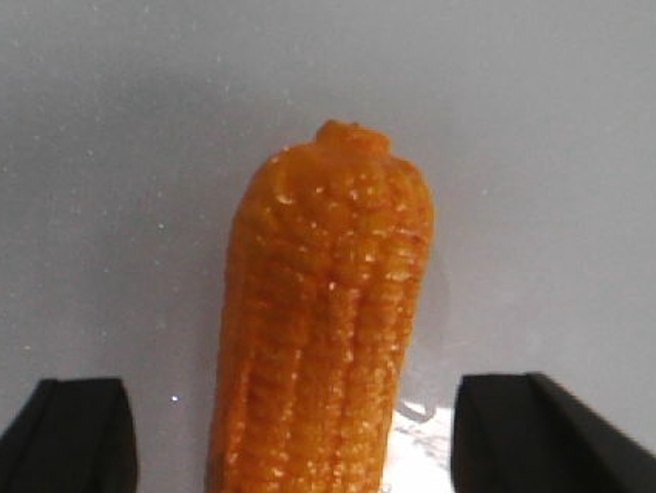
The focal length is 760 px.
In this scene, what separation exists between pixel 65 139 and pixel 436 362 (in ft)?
0.39

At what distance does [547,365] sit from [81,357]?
0.415 ft

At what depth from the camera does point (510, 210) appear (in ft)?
0.69

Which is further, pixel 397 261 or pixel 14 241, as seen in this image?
pixel 14 241

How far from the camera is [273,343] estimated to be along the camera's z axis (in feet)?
0.54

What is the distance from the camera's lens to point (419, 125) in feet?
0.68

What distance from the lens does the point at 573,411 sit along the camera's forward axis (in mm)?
100

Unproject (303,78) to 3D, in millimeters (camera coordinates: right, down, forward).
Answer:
(-7, -45, 204)

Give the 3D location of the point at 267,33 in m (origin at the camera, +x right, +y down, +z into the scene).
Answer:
(-0.016, -0.057, 0.203)

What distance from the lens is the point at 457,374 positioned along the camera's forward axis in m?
0.21

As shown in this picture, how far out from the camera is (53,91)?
20.0 cm

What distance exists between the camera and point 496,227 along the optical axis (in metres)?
0.21

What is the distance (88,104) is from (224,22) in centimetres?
4.3

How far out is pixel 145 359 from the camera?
8.08 inches

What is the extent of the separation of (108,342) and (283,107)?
0.261 ft

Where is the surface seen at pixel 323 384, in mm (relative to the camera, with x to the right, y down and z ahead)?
(-1, 30, 166)

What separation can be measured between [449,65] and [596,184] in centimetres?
5.1

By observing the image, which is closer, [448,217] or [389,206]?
[389,206]

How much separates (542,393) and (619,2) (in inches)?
5.57

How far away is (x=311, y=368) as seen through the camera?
0.17m
